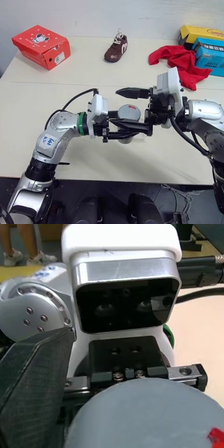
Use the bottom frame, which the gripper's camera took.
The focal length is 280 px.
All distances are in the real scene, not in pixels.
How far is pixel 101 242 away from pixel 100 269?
0.43 inches

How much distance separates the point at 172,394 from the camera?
8.1 cm

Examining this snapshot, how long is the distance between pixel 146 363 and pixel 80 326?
0.116ft

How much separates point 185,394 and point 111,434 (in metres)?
0.025

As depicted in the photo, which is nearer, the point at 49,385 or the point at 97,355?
the point at 49,385

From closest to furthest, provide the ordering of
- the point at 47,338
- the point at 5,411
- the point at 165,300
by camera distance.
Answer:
1. the point at 5,411
2. the point at 47,338
3. the point at 165,300

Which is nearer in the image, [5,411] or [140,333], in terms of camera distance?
[5,411]

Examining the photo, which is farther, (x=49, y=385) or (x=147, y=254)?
(x=147, y=254)

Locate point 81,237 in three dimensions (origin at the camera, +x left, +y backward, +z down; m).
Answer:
(0.011, -0.109, -0.038)

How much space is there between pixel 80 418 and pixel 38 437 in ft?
0.050

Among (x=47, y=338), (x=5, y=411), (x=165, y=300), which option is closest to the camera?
(x=5, y=411)

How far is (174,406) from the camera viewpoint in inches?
3.05

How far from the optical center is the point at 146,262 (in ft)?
0.355

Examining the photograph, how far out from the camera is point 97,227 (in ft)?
0.366

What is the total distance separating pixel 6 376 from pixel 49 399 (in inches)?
0.58

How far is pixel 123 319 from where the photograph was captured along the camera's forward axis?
0.129 meters

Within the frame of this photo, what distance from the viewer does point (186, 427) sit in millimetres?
72

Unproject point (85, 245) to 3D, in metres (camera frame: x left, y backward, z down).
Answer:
(0.010, -0.107, -0.034)

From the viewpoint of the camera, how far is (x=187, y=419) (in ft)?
0.243

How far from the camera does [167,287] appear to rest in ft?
0.363

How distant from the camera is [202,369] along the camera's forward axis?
0.132m

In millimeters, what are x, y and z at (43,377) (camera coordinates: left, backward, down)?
(17, -75, 11)

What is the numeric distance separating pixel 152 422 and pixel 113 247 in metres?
0.068
